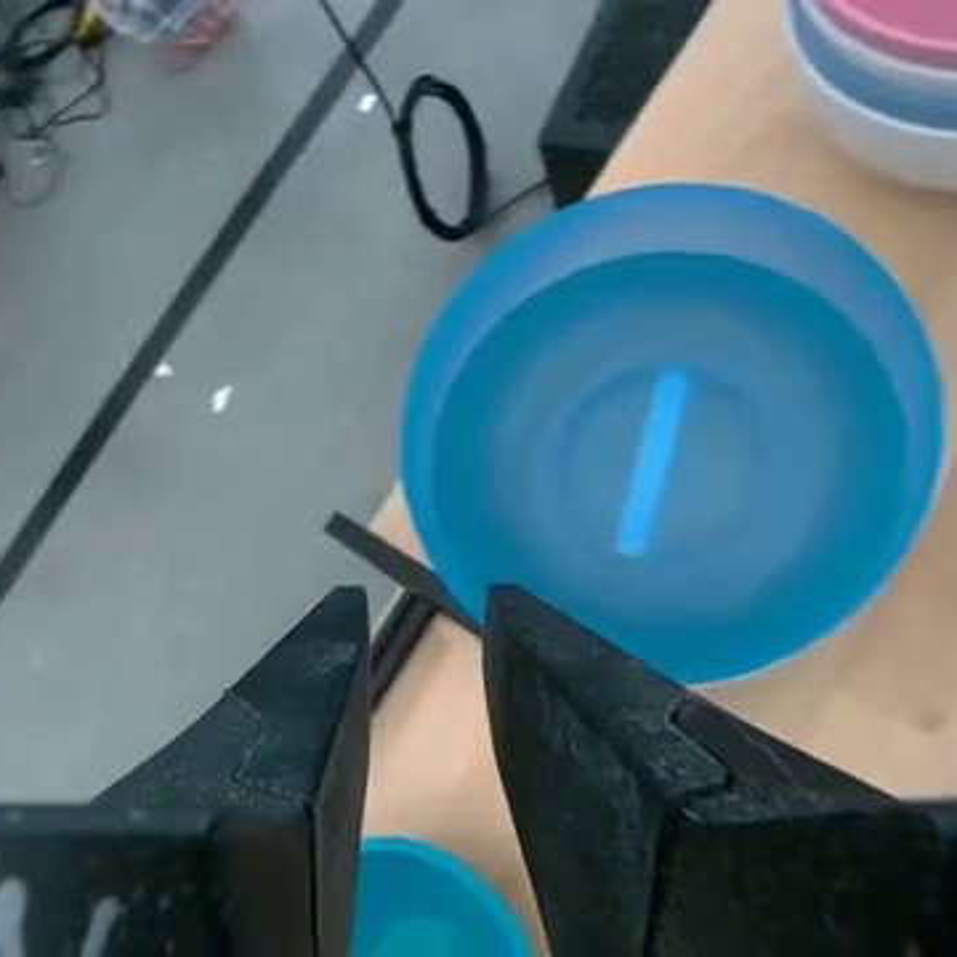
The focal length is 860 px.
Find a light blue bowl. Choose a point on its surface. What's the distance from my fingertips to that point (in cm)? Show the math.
Where the fingertips would meet: pixel (431, 638), depth ~ 11.0 cm
Light blue bowl: pixel (681, 424), depth ~ 31.8 cm
Ahead = object depth - fingertip depth = 31.8 - 11.0 = 20.8 cm
Right of the fingertips ~ 11.2 cm
Down from the fingertips ~ -4.3 cm
Straight-line distance = sqrt(ahead**2 + right**2 + down**2) = sqrt(20.8**2 + 11.2**2 + (-4.3)**2) = 24.0 cm
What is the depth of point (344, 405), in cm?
162.8
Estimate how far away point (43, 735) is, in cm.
164.4
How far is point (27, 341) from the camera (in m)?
2.007
